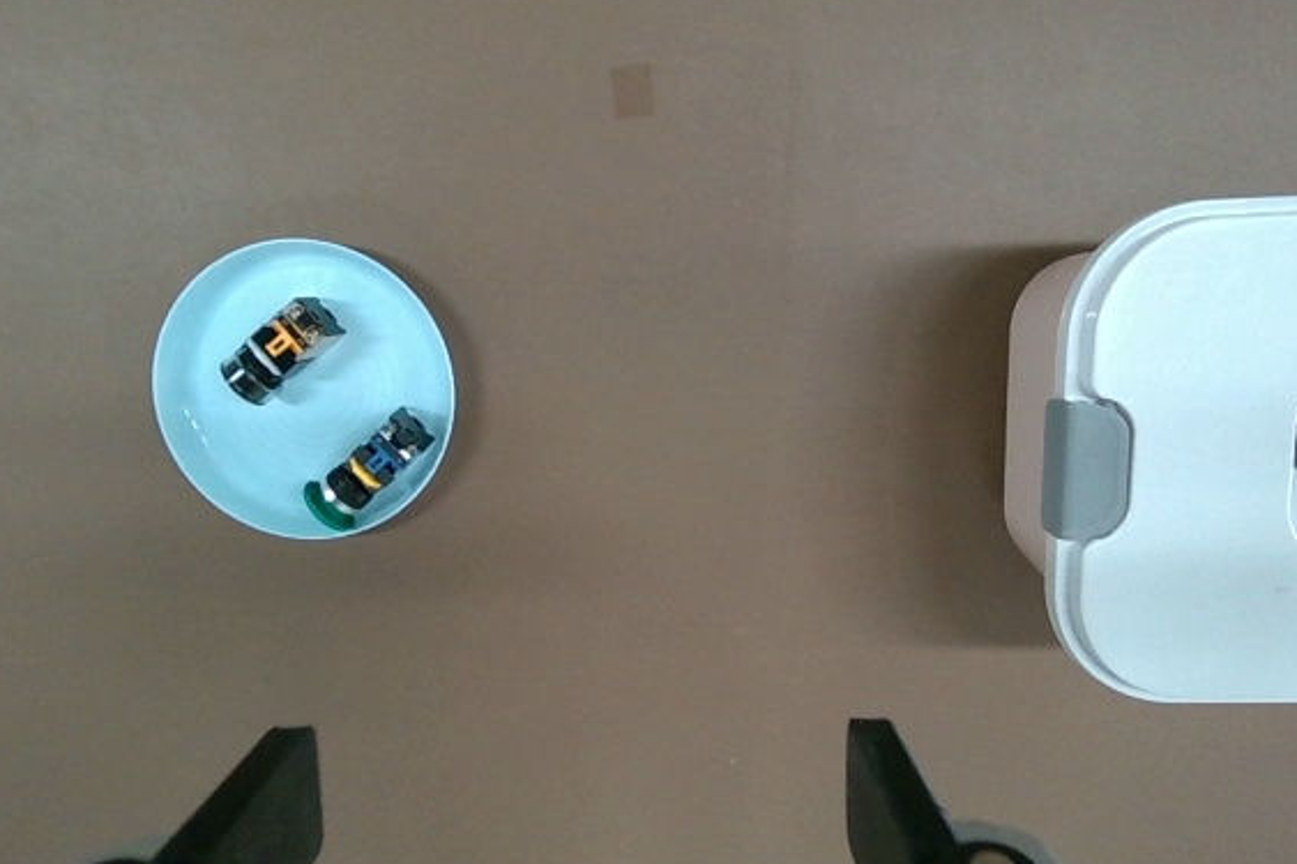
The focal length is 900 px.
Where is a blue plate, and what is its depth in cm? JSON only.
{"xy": [247, 455], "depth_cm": 56.4}
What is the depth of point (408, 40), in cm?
52.8
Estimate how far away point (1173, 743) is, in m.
0.59
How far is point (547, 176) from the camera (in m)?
0.54
